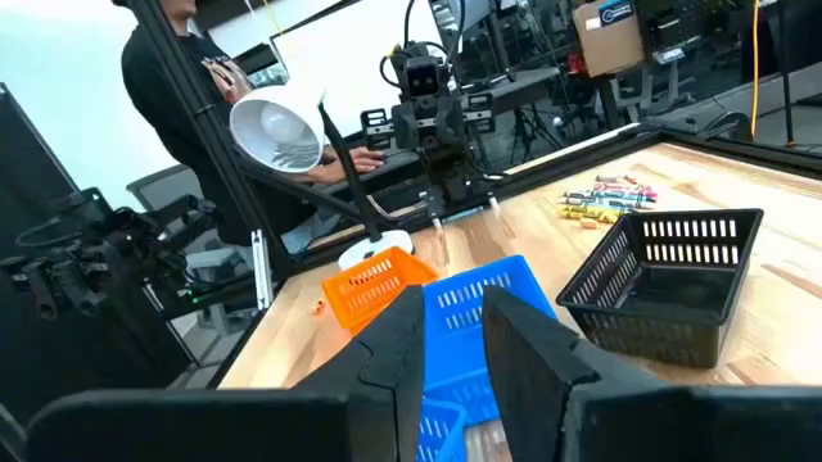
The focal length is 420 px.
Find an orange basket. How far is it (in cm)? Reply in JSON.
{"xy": [364, 289], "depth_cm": 55.8}
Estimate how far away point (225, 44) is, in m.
3.356
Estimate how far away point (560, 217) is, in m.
0.593
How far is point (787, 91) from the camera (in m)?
2.717
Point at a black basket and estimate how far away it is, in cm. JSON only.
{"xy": [649, 295], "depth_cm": 37.2}
